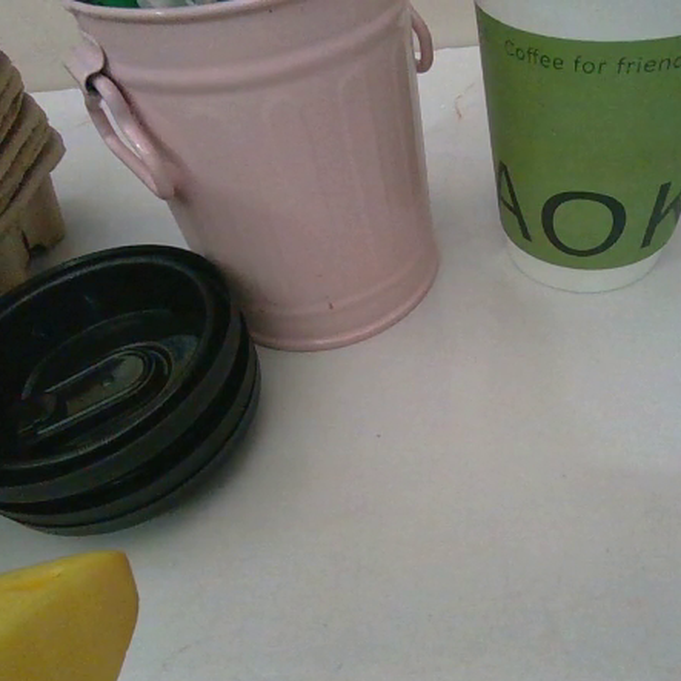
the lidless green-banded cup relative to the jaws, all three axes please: 0.046 metres to the right, 0.066 metres up and 0.106 metres forward, relative to the hand.
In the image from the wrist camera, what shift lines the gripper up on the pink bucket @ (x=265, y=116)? Slide 0.043 metres to the left and 0.061 metres up.
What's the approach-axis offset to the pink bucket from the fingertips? Roughly 0.095 metres.
